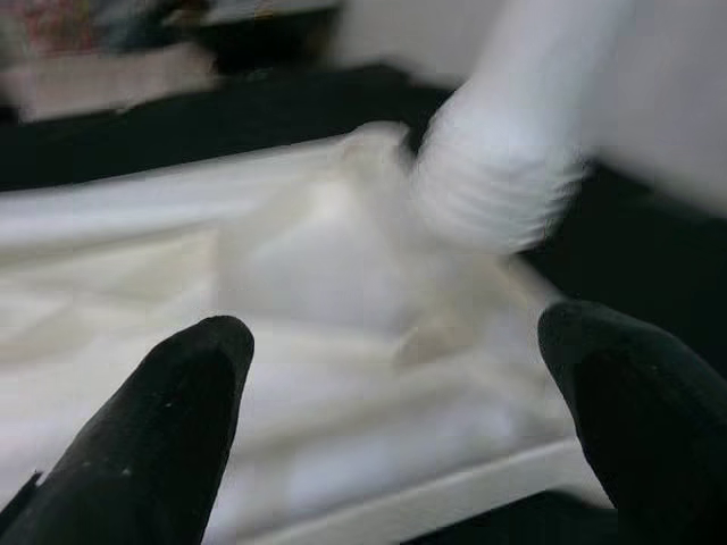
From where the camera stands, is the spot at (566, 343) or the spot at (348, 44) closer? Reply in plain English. That's the spot at (566, 343).
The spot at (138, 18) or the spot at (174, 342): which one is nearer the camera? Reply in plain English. The spot at (174, 342) is nearer.
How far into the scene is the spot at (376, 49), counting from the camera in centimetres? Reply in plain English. Somewhere near 81.7 centimeters.
